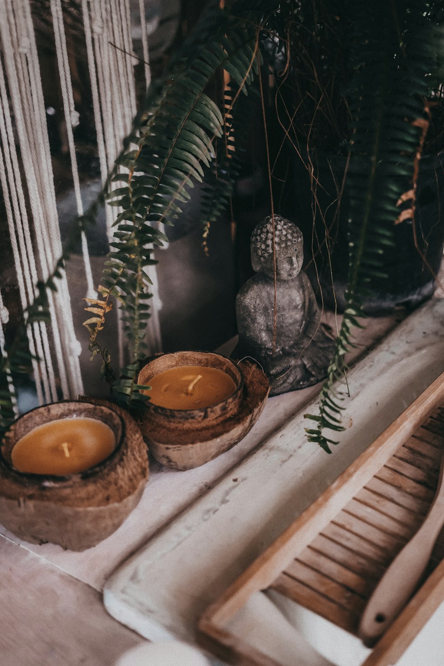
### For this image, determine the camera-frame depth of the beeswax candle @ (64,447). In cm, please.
68.8 centimeters.

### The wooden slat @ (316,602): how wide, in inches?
Around 0.5 inches across.

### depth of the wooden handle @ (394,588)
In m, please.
0.631 meters or so.

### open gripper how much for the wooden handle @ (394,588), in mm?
My estimate is 25 millimeters.

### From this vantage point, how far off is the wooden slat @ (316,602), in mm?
The wooden slat @ (316,602) sits about 637 millimeters away.

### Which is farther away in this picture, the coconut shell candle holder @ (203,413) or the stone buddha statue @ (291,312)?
The stone buddha statue is further.

